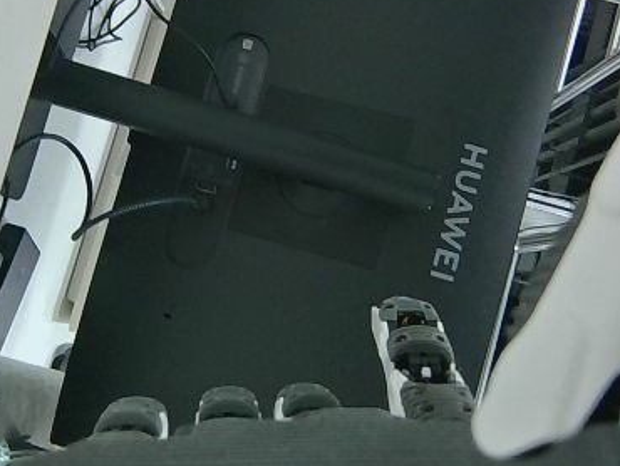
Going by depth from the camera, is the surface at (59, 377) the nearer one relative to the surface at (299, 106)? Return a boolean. false
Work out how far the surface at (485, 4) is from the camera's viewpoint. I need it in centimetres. 62.2 centimetres
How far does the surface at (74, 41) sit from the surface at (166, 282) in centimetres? 20.1 centimetres
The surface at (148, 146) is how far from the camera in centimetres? 62.7 centimetres
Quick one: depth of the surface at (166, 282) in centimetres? 61.4 centimetres
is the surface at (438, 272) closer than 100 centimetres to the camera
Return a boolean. true
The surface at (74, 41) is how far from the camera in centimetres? 58.8 centimetres
